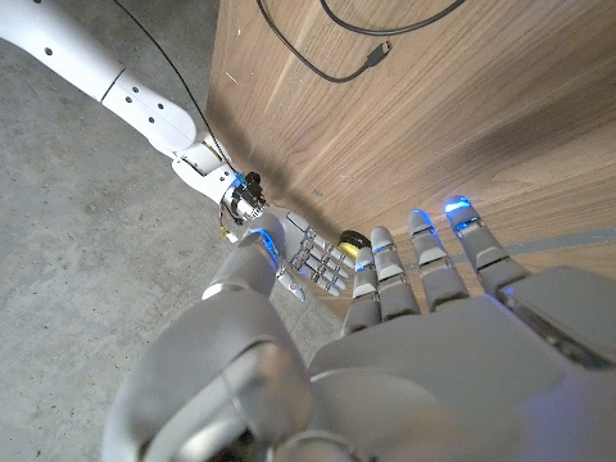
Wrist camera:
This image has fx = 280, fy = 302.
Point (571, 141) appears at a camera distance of 9.4 inches.
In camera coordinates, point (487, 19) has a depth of 8.8 inches.
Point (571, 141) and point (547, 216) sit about 3.4 inches from each other.
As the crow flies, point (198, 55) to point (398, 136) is 36.9 inches.
